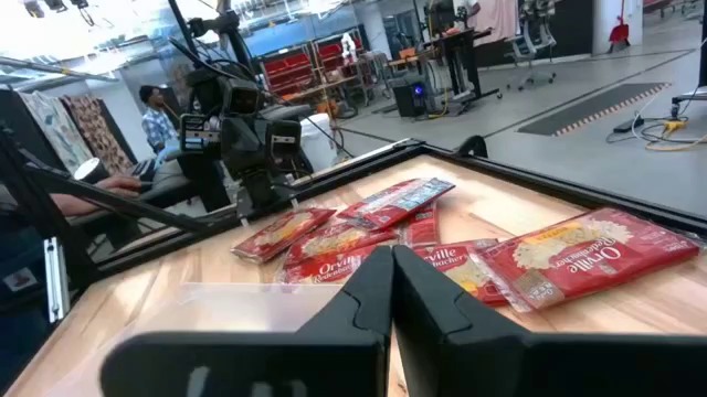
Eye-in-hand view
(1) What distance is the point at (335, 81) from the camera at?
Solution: Close to 585.8 centimeters.
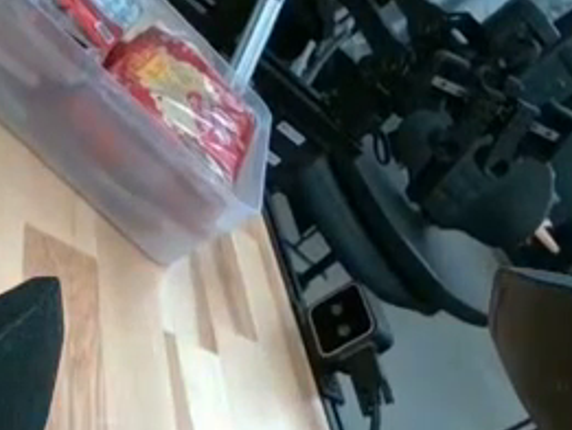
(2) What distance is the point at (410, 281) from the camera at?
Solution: Close to 142.2 centimeters.
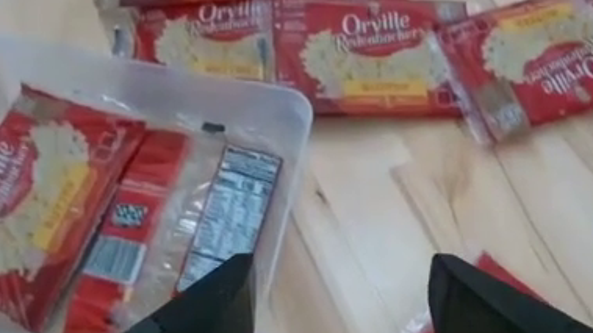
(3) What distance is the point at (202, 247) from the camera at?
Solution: Close to 32.7 centimeters.
